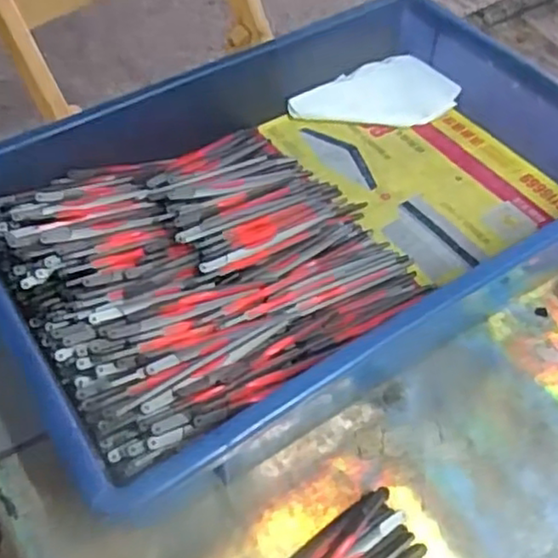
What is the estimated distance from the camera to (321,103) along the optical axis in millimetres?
601

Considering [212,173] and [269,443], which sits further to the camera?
[212,173]

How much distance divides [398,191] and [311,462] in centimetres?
23.9

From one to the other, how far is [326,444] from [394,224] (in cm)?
18.8

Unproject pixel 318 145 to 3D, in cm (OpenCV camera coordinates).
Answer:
(3.4, -11.3, 57.8)

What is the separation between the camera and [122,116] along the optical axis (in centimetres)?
51.4

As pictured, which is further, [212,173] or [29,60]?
[29,60]

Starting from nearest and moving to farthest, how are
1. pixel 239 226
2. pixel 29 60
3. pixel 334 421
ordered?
pixel 334 421
pixel 239 226
pixel 29 60

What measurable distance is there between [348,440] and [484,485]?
3.26 inches

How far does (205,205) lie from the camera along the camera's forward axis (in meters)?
0.478

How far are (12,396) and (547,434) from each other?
0.334 m

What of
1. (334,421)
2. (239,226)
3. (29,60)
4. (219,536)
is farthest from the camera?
(29,60)

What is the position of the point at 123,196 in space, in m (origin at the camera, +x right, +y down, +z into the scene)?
(-0.112, -0.059, 0.497)

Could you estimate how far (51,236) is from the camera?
45.2 centimetres

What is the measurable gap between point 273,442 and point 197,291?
10.6cm

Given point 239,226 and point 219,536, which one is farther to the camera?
point 239,226

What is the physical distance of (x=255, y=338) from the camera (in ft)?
1.347

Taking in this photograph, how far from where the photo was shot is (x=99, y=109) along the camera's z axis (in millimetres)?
505

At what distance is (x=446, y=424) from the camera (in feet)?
1.361

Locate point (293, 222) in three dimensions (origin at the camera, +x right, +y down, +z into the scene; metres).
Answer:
(0.011, -0.039, 0.480)

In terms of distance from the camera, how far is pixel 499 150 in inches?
22.22

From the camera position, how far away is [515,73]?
0.531 m

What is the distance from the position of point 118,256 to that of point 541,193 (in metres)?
0.327
